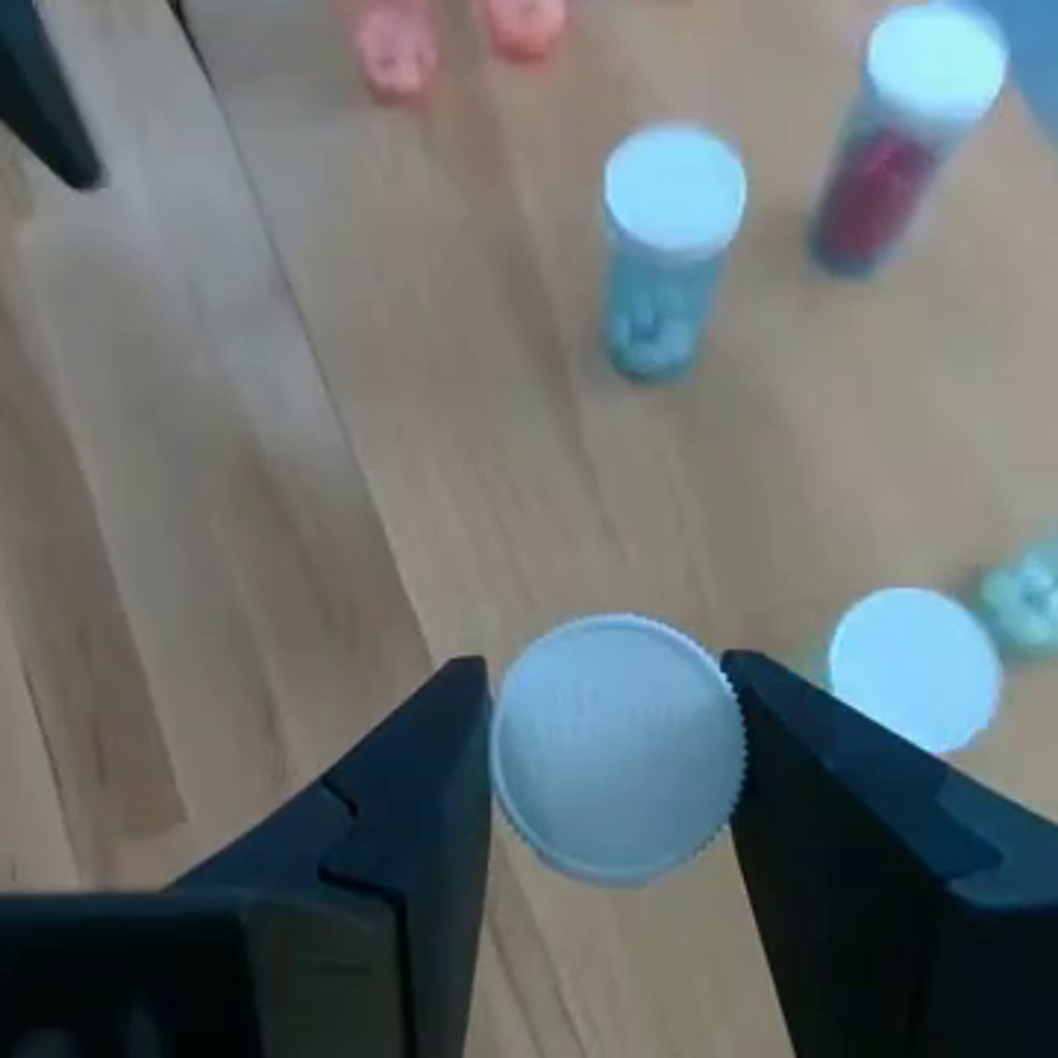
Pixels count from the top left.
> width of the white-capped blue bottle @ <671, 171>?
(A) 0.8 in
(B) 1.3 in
(A)
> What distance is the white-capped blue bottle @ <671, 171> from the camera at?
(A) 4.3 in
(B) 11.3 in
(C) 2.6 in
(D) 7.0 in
(D)
